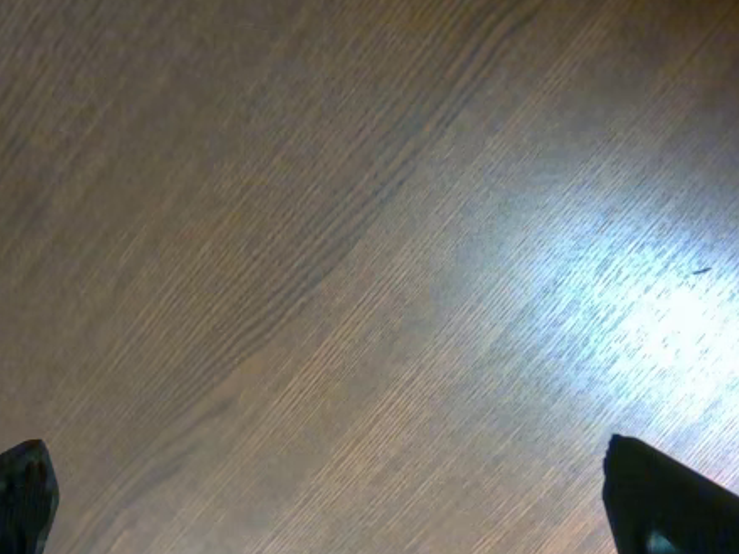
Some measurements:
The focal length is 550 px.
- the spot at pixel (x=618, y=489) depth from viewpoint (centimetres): 10
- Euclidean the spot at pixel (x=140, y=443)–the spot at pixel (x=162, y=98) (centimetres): 19
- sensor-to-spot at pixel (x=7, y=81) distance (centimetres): 26
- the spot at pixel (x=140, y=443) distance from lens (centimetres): 31
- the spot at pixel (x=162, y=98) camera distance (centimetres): 27
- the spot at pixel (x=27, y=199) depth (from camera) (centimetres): 27
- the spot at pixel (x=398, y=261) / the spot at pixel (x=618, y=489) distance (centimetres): 21
